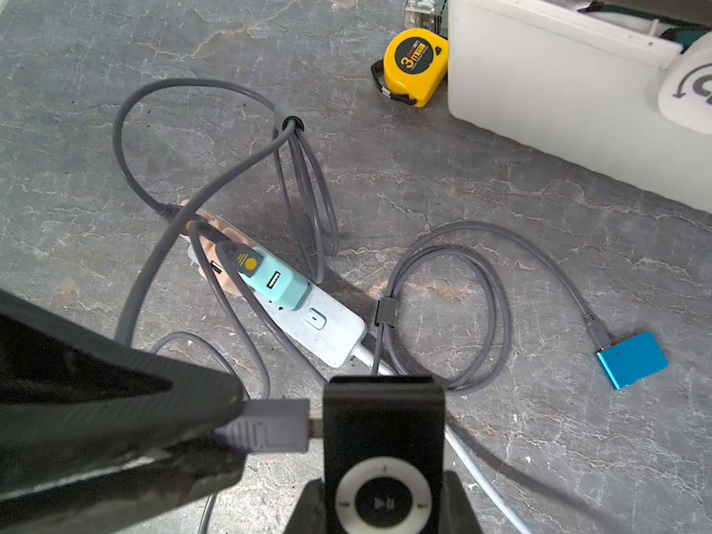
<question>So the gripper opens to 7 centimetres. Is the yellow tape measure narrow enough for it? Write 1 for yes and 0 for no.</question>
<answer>1</answer>
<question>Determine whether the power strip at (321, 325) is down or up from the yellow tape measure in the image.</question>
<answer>down</answer>
